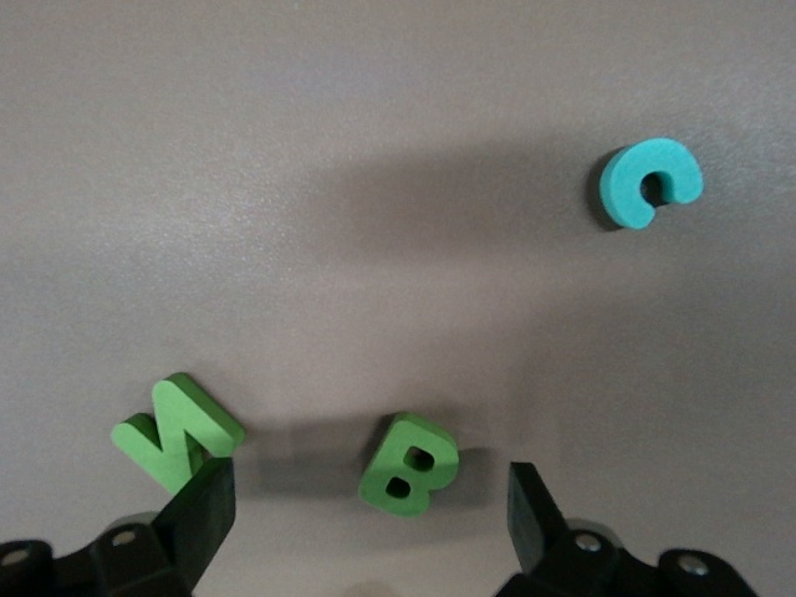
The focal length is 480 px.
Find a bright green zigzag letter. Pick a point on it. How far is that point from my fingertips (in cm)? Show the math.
Where the fingertips would meet: pixel (371, 486), depth ≈ 16.4 cm
Bright green zigzag letter: pixel (192, 423), depth ≈ 15.0 cm
Ahead = object depth − fingertip depth = 15.0 − 16.4 = -1.4 cm
Right of the fingertips ≈ -5.5 cm
Down from the fingertips ≈ -2.5 cm
Straight-line distance = √(ahead² + right² + down²) = √((-1.4)² + (-5.5)² + (-2.5)²) = 6.2 cm
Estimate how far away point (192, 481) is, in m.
0.132
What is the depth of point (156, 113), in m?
0.140
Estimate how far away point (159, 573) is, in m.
0.089
